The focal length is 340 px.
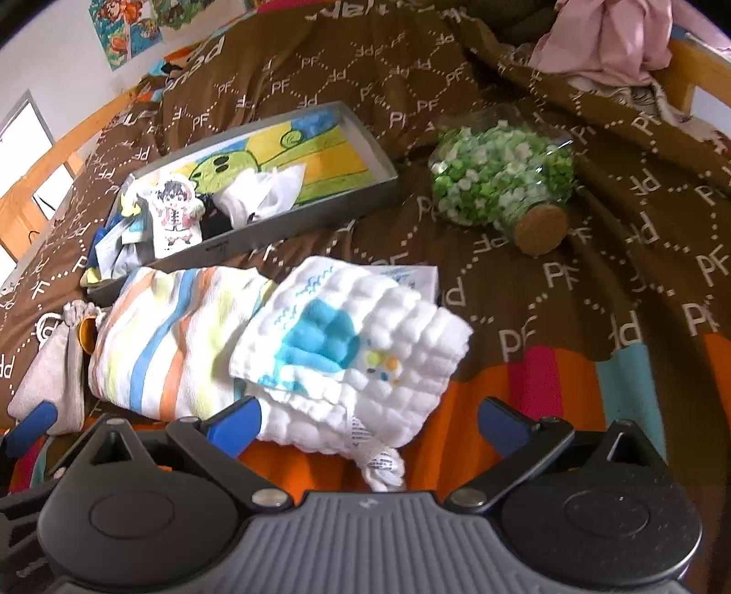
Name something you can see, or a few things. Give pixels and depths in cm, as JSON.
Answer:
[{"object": "white quilted cloth", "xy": [366, 352], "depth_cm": 18.1}, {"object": "brown blanket", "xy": [526, 283], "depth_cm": 21.9}]

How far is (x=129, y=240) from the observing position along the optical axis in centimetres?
27.8

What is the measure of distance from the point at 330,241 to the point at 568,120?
0.292 meters

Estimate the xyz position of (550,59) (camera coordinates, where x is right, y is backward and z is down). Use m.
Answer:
(0.257, -0.323, -0.365)

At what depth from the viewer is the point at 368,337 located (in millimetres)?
179

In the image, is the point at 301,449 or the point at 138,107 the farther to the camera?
the point at 138,107

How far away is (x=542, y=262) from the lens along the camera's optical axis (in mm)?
228

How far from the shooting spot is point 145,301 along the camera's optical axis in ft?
0.689

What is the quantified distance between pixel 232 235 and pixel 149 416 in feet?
0.565

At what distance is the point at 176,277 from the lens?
0.219m

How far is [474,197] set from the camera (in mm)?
254

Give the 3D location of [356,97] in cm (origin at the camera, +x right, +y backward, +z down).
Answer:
(-2.0, -43.8, -33.5)

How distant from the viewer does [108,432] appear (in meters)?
0.065

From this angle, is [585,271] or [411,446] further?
[585,271]

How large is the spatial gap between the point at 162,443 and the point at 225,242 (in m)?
0.245

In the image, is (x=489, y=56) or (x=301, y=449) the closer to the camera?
(x=301, y=449)

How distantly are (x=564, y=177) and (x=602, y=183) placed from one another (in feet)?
0.117

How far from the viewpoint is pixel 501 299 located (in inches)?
8.57
